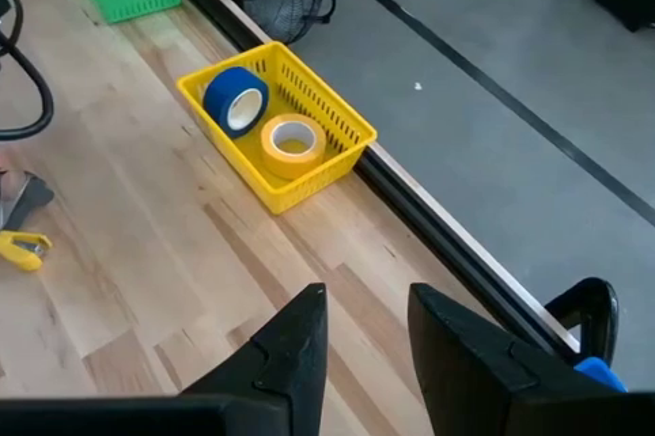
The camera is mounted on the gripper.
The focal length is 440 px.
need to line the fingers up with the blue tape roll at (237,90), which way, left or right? left
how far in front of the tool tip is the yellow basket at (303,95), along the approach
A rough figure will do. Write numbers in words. fourteen inches
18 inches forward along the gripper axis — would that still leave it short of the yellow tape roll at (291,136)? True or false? false
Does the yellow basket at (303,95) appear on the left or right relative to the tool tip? left
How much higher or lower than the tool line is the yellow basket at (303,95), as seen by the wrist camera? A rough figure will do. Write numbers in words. up: one inch
